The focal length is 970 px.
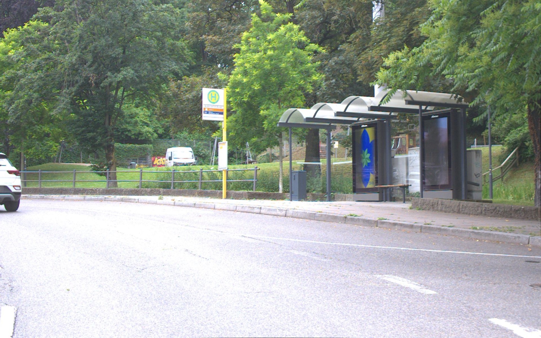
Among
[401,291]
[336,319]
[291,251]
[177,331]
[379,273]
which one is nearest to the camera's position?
[177,331]

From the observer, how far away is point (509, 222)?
62.0 ft

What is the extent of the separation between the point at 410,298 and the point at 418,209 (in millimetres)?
12652

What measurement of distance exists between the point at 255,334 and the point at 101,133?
31.4 m

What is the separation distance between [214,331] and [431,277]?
13.2ft

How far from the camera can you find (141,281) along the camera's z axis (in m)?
11.4

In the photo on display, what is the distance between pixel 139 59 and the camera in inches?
1533

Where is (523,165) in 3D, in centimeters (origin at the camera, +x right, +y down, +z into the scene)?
(1239, -2, 4683)

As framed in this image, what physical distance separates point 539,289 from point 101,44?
96.5 feet

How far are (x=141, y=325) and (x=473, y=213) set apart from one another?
13.3 metres

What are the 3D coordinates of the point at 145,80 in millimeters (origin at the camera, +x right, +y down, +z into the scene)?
(-4798, -3280, 37499)

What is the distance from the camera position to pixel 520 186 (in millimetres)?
37522

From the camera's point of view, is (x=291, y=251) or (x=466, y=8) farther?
(x=466, y=8)

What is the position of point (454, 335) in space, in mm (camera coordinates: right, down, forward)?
(1563, 1420, 8108)

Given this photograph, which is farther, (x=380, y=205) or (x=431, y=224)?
(x=380, y=205)

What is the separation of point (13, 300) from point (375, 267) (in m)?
4.79

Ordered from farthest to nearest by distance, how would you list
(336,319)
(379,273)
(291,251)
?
1. (291,251)
2. (379,273)
3. (336,319)

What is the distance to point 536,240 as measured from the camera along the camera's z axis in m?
15.5

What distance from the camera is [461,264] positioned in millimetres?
13087

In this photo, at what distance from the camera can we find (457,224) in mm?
18180

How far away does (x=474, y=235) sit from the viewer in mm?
16762

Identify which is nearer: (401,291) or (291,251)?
(401,291)

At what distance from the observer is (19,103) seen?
40.0 metres
